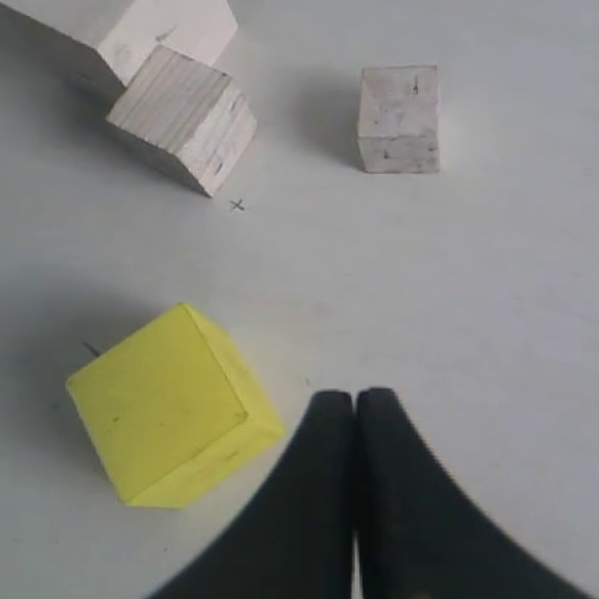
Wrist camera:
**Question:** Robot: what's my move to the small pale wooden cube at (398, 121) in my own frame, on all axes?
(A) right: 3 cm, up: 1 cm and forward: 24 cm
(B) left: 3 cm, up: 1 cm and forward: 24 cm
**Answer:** A

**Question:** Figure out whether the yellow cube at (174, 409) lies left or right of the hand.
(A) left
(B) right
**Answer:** A

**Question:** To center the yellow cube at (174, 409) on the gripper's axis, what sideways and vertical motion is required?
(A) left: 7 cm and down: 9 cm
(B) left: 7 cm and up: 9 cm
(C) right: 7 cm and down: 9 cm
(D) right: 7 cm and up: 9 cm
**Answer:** A

